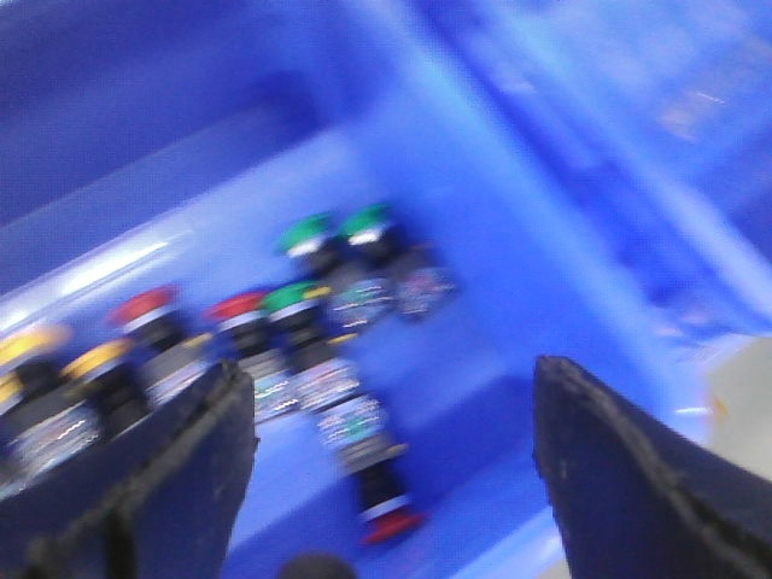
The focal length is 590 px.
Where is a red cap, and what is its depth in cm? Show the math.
Location: (239, 304)
Opposite edges: (209, 314), (264, 296)
Apparent size = sqrt((264 - 209)^2 + (314 - 296)^2) = 58 px
Physical size: about 3.3 cm
Distance from the camera = focal length * physical size / apparent size = 590 * 3.3 / 58 = 33.6 cm
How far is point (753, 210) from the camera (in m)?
0.44
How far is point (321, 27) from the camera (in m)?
0.34
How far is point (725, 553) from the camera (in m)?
0.06
